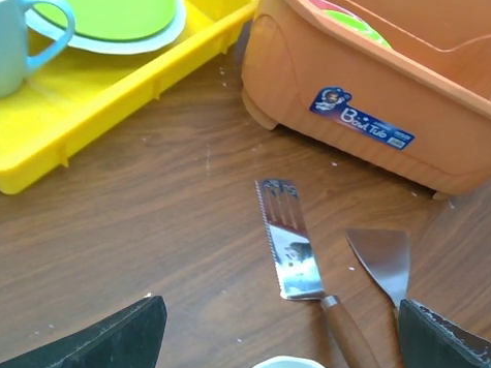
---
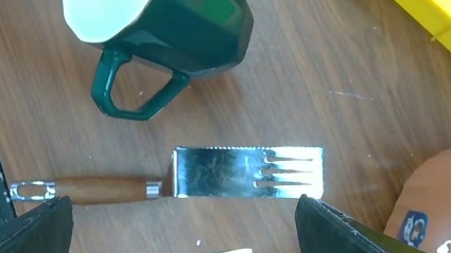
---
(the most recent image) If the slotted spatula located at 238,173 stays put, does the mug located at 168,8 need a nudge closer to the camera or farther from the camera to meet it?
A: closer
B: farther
B
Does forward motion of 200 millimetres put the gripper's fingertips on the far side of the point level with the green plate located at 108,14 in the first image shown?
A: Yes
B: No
B
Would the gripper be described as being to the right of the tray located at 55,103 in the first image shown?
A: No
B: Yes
B
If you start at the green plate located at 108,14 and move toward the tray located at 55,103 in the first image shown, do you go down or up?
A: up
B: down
B
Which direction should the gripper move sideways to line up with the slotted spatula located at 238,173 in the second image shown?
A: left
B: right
B
